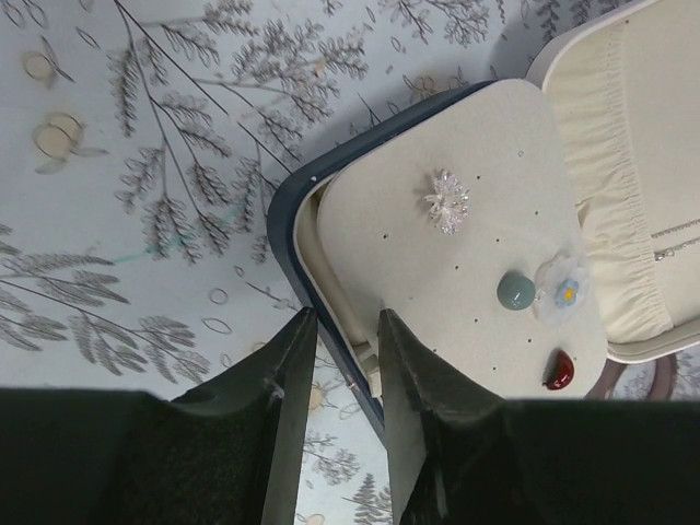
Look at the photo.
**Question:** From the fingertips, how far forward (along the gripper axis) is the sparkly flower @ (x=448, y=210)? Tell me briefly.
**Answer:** Approx. 1.1 in.

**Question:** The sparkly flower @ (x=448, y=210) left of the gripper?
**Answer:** nope

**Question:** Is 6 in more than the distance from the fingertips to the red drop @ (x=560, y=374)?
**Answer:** yep

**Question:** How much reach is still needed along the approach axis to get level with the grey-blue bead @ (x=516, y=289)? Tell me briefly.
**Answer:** About 0.7 in along the axis.

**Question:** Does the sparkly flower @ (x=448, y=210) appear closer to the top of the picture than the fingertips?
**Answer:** Yep.

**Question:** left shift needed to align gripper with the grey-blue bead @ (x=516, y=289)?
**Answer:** nope

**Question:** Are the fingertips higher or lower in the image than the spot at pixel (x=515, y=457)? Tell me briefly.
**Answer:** The fingertips are higher in the image.

